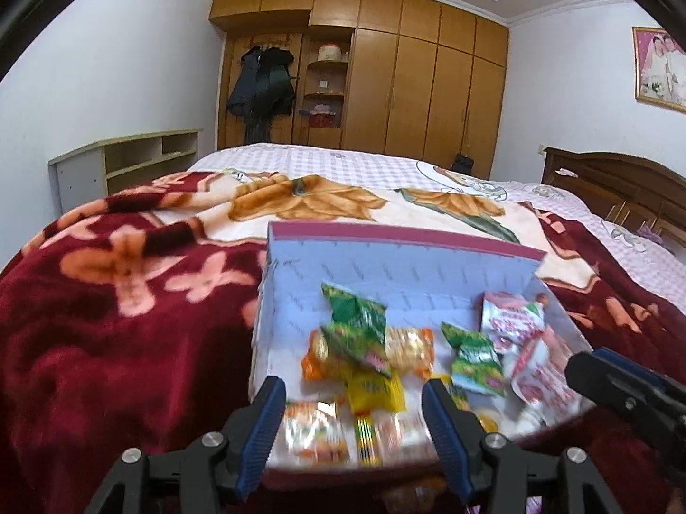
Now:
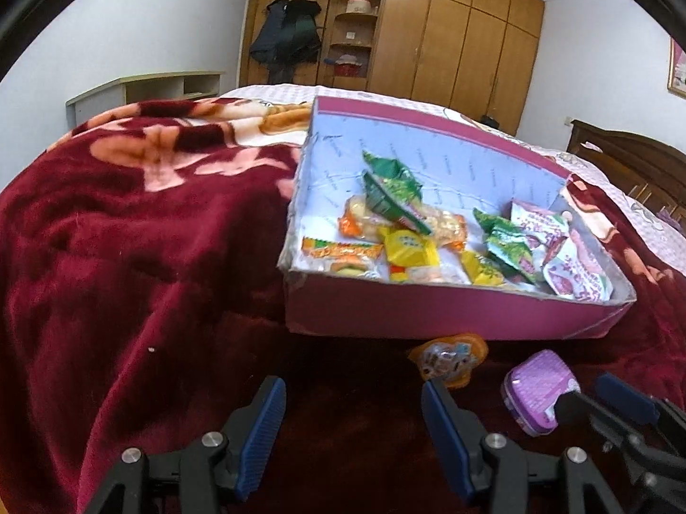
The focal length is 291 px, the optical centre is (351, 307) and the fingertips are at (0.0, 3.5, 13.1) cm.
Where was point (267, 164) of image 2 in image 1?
[233, 282]
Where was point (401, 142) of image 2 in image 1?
[364, 260]
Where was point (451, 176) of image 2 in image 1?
[419, 282]
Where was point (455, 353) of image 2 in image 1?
[416, 494]
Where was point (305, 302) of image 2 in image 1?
[273, 483]
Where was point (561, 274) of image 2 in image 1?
[531, 383]
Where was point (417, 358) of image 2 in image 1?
[382, 498]
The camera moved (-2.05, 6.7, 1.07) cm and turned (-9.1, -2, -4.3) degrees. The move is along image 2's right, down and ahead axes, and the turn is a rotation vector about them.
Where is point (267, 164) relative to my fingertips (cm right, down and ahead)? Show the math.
Match in image 1: (233, 282)
Lens distortion: too large to triangulate
Depth: about 25.8 cm
Right of the camera: about -8.4 cm
Down from the camera: about -14.3 cm
Offset = (right, down, depth) - fingertips = (-8.4, -14.3, 25.8) - (0.0, 3.5, 13.1) = (-8.4, -17.8, 12.7) cm
If I closed now, would that point be between the fingertips? no
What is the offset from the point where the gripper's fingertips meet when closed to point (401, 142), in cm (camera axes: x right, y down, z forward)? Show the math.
Match in image 1: (364, 260)
Lens distortion: too large to triangulate
Depth: about 22.5 cm
Right of the camera: about 4.5 cm
Down from the camera: about -14.6 cm
Offset = (right, down, depth) - fingertips = (4.5, -14.6, 22.5) - (0.0, 3.5, 13.1) = (4.5, -18.1, 9.4) cm
If I closed now, would that point be between the fingertips? no
